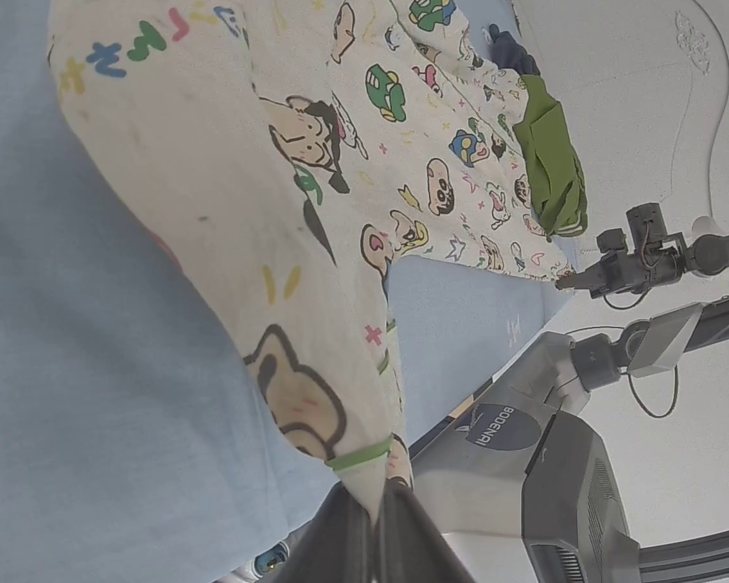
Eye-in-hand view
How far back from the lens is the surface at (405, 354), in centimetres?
21.9 cm.
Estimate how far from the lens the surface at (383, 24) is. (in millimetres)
223 mm.
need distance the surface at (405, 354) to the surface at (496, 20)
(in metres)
0.901 m.
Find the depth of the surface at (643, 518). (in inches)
31.3 in.
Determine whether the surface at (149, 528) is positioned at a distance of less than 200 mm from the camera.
Yes.
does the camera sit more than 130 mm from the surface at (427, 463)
Yes.
